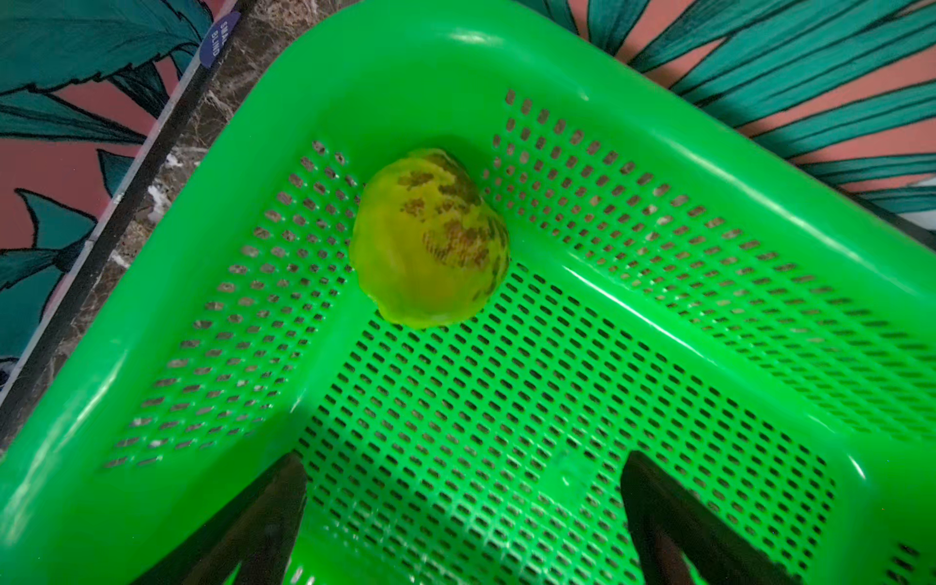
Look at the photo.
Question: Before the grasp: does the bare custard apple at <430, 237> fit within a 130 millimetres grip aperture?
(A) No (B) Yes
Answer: (B) Yes

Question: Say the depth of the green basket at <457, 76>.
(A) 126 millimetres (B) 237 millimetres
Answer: (A) 126 millimetres

